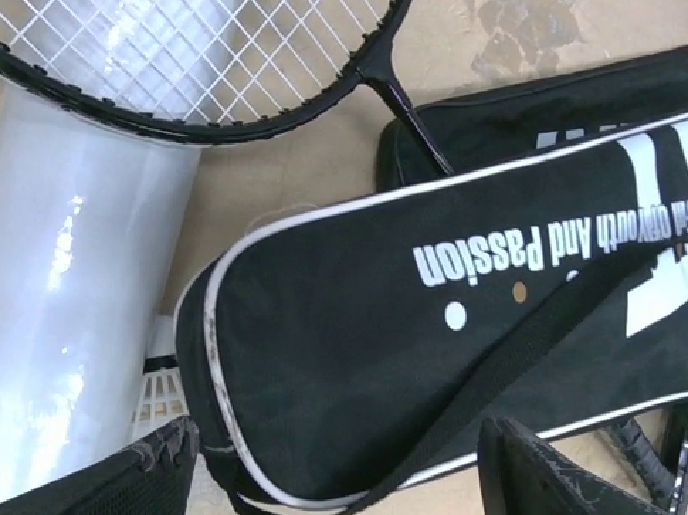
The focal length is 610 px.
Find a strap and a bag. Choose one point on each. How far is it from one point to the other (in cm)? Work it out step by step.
Strap: at (579, 294), depth: about 27.1 cm
Bag: at (538, 290), depth: about 25.9 cm
Gap in the image plane: about 2.2 cm
Depth gap = 27.1 - 25.9 = 1.2 cm
Distance = sqrt(gap in the image plane^2 + depth gap^2) = sqrt(2.2^2 + 1.2^2) = 2.5 cm
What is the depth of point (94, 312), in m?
0.196
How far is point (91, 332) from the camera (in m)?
0.197
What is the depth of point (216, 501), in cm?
29.7
